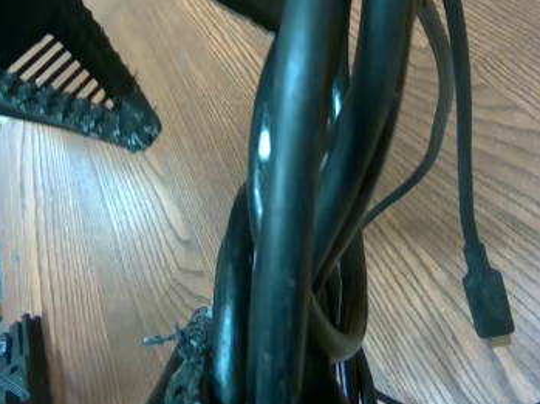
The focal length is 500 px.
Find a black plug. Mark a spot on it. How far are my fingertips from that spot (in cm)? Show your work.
Where the fingertips would meet: at (264, 337), depth ≈ 9.5 cm
Black plug: at (483, 279), depth ≈ 32.7 cm
Ahead = object depth - fingertip depth = 32.7 - 9.5 = 23.2 cm
Right of the fingertips ≈ 14.3 cm
Down from the fingertips ≈ 4.8 cm
Total distance = √(ahead² + right² + down²) = √(23.2² + 14.3² + 4.8²) = 27.7 cm
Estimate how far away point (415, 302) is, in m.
0.345
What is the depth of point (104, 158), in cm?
62.8
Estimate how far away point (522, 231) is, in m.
0.329
